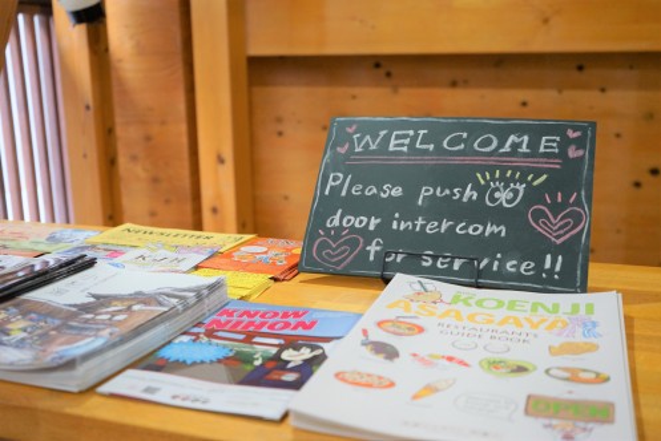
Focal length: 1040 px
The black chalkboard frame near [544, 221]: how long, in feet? Approximately 1.0 ft.
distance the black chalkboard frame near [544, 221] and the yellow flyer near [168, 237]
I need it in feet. Approximately 1.7 ft.
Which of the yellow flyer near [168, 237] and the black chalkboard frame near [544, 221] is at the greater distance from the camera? The yellow flyer.
